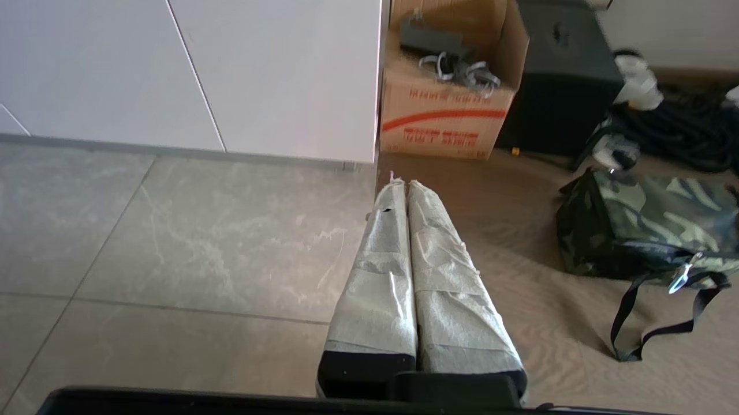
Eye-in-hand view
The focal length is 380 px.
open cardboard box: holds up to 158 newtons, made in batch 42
What's the extra depth of the point at <611, 282> beyond the point at <609, 220>? Tell me briefly. Roughly 11.1 cm farther from the camera.
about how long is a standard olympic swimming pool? it's 50 metres long.
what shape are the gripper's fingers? long and tapered, narrower at the tips
distance camera the point at <607, 202>
Tell me briefly. Looks like 74.2 cm.
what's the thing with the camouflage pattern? it's a camo bag with a black strap.
Quick sanity check: the bag @ <646, 225> more than 40 cm out from the camera? yes
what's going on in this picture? a gripper with two tape-wrapped fingers points down at a floor, with white panels at the top left and a box, a black case and other gear on the right.
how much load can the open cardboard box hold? 158 newtons
